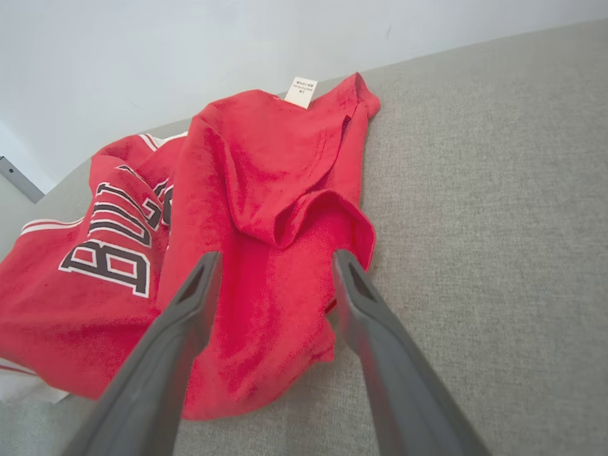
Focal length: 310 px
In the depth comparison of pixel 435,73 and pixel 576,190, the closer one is pixel 576,190.
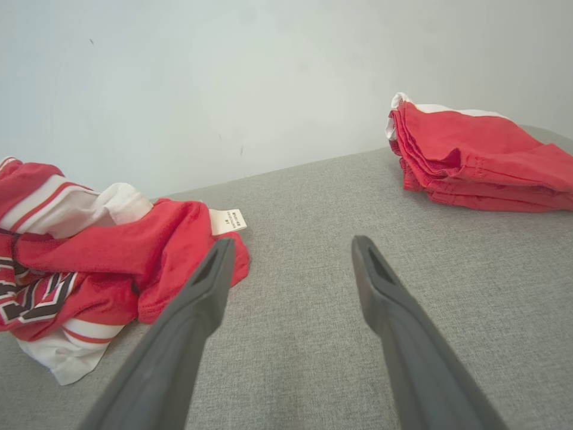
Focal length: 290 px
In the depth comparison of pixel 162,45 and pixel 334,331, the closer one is pixel 334,331.
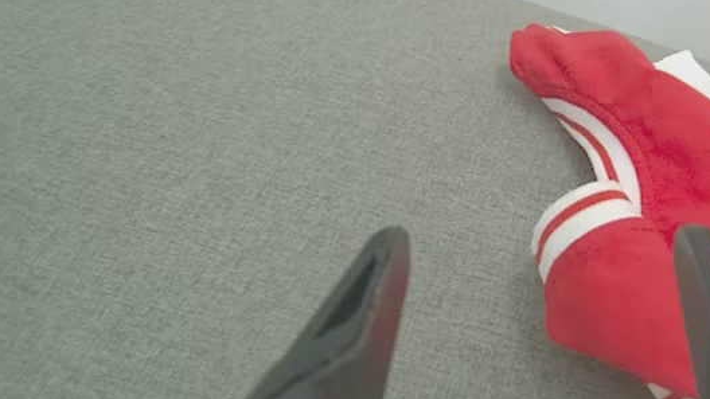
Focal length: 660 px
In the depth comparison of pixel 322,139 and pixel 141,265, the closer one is pixel 141,265.
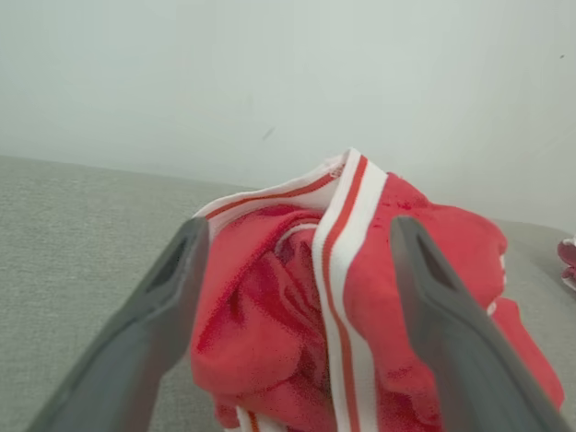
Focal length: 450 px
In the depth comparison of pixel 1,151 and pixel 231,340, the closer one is pixel 231,340.
